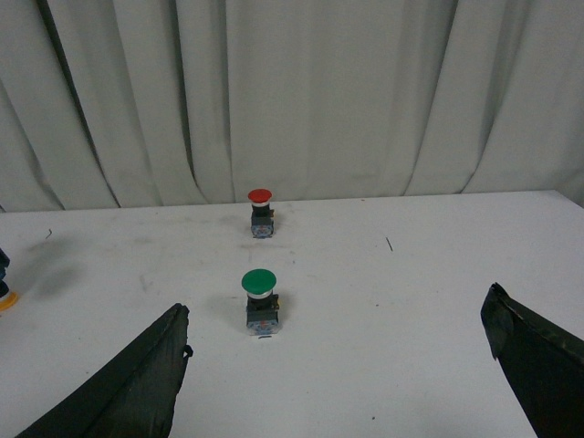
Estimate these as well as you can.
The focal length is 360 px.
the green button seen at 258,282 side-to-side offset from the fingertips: Left 46 mm.
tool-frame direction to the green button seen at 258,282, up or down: Down.
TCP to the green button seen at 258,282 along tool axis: 233 mm.
